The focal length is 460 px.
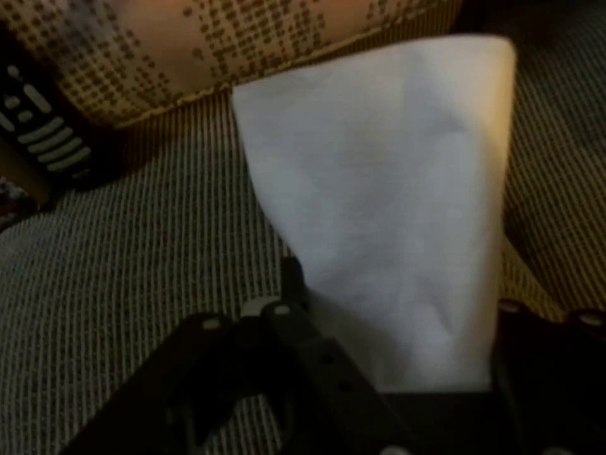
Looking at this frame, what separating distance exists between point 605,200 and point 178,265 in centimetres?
32.3

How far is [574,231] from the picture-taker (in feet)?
1.201

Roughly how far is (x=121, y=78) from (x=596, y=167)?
36.7cm

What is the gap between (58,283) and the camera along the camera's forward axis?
30.1 cm

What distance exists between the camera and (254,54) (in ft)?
1.064

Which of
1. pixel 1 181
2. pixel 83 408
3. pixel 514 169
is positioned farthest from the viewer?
pixel 514 169

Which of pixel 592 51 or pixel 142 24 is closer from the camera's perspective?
pixel 142 24

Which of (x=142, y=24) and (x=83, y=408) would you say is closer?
(x=83, y=408)

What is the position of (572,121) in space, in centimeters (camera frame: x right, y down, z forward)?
(22.6, -8.9, 40.0)

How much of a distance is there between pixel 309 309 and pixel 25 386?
22.2 cm

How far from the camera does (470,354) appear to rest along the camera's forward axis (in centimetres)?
12.1

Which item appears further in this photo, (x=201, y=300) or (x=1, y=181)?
(x=1, y=181)

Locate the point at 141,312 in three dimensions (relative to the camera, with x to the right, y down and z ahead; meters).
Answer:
(-0.100, 0.052, 0.282)

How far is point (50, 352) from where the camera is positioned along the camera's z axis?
10.91 inches

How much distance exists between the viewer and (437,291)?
4.94 inches

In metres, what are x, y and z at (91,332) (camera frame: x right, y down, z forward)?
(-0.130, 0.065, 0.280)

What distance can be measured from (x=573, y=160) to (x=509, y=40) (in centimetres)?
14.8

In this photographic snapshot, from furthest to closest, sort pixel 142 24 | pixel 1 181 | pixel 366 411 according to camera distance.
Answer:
pixel 1 181, pixel 142 24, pixel 366 411

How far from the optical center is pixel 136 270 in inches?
11.71

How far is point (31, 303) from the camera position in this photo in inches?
11.69

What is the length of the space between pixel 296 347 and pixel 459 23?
0.477 meters

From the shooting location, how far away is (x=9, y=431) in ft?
0.845

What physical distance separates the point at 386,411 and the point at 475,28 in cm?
49.2
